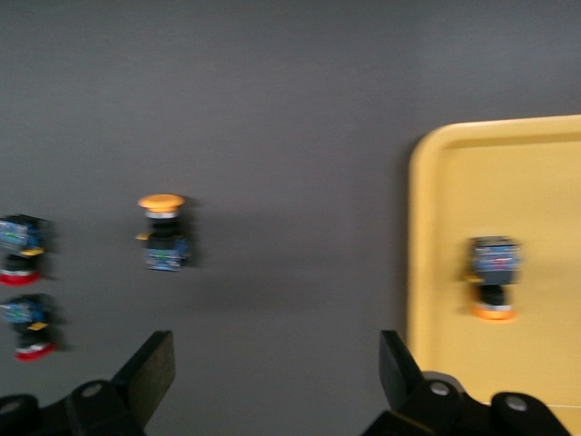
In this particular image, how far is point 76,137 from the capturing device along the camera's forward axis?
37.9 centimetres

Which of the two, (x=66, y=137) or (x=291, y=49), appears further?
(x=66, y=137)

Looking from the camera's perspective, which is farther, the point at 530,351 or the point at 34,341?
the point at 34,341

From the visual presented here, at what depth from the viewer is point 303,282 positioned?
0.387 m

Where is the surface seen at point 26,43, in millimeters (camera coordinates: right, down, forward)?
(-275, -182, 360)

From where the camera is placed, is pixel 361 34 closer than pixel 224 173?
Yes

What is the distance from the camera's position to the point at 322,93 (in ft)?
1.096

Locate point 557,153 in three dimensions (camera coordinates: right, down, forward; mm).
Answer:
(241, -60, 317)

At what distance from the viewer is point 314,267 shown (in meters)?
0.381

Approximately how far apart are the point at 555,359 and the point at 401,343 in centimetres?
34.8

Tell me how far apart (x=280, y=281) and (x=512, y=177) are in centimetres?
25.3

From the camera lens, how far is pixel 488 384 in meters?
0.388

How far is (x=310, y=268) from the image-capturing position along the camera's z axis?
38.2cm

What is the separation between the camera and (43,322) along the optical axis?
0.438 meters

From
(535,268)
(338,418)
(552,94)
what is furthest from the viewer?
(338,418)

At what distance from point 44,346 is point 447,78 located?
549 millimetres

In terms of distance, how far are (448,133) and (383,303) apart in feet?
0.616

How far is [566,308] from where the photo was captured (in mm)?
354

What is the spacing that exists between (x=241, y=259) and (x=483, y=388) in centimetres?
30.7

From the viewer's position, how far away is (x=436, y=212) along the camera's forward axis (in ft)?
1.129

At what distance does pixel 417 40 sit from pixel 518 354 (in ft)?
1.109

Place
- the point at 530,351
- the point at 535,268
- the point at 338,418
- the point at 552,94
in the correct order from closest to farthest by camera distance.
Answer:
the point at 552,94
the point at 535,268
the point at 530,351
the point at 338,418

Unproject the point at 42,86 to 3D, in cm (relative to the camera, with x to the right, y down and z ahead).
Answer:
(-26.7, -14.1, 37.0)
